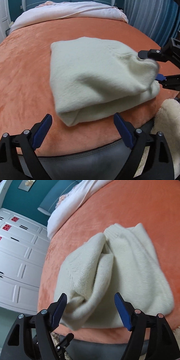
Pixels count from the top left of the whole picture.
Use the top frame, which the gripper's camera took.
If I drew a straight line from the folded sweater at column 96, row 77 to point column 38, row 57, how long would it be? 250mm
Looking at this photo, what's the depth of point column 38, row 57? 249mm
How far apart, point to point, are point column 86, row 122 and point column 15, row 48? 504mm
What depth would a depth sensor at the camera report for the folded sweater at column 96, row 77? 122mm
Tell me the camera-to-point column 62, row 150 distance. 127mm
